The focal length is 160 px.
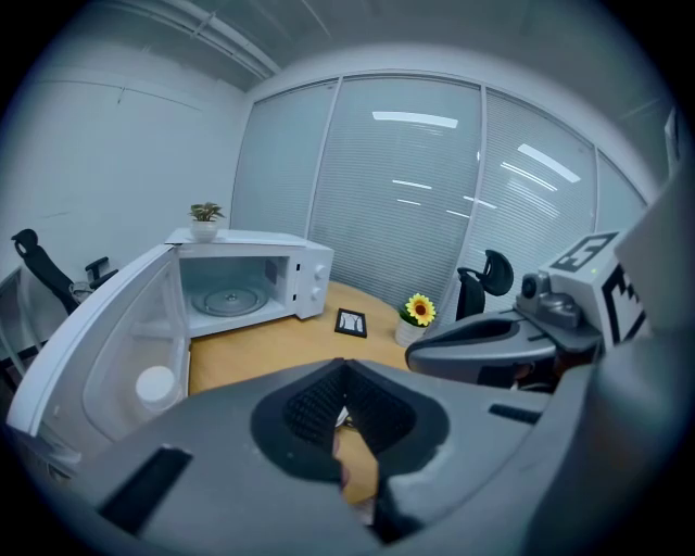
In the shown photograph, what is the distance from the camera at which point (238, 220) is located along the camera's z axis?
156.1 cm

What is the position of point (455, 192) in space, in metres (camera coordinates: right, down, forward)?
(0.668, -0.523, 0.827)

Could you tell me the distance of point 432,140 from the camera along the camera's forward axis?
79.6cm

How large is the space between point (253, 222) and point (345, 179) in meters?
1.02

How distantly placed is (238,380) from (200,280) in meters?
0.43

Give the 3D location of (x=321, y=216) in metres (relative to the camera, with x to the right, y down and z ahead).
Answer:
(-0.183, -0.464, 1.184)

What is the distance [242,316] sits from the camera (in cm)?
41.6

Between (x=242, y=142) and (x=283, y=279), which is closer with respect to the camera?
(x=283, y=279)

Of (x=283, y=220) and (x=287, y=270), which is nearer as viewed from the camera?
(x=287, y=270)

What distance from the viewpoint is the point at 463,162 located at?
76.1 centimetres

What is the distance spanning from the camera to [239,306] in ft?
1.49

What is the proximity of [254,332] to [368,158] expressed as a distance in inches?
47.20

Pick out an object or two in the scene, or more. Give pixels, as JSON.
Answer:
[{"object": "glass wall", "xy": [413, 196]}]

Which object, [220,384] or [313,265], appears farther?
[313,265]

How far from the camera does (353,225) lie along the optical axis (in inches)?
43.70

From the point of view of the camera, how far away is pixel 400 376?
0.08 metres

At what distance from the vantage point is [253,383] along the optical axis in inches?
2.53

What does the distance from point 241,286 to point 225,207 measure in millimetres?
1580
